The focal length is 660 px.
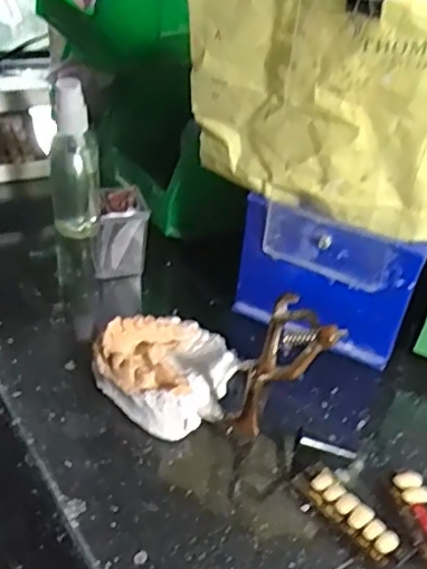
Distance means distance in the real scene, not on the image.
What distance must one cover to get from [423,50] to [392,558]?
0.731ft

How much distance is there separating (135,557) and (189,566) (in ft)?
0.082

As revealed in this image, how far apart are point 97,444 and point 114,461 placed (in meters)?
0.015

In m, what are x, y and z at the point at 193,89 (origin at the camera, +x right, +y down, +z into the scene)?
(-0.011, -0.103, 0.359)

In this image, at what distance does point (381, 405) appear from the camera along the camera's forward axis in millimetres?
381

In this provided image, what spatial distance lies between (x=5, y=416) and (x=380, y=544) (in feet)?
0.669

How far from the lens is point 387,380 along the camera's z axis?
1.309ft

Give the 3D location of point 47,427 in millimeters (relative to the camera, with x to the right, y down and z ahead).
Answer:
(-89, 77, 346)

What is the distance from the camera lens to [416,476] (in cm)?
33.0

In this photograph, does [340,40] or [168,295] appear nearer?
[340,40]

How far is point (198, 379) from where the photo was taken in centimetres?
36.1

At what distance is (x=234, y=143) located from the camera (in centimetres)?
36.7

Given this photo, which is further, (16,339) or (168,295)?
(168,295)

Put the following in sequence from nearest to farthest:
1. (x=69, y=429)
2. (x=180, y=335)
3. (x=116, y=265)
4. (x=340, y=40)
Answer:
(x=340, y=40) < (x=69, y=429) < (x=180, y=335) < (x=116, y=265)

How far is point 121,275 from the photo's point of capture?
45.4 cm

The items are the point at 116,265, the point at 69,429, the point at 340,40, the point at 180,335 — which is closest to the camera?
the point at 340,40

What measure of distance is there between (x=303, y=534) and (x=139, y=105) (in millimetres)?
359

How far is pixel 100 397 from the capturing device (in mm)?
369

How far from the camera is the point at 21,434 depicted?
345mm

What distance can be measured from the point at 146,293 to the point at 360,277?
0.172 m

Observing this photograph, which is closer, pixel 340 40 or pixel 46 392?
pixel 340 40

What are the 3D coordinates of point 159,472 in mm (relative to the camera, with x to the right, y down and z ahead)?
(-28, 96, 330)

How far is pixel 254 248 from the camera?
405 mm
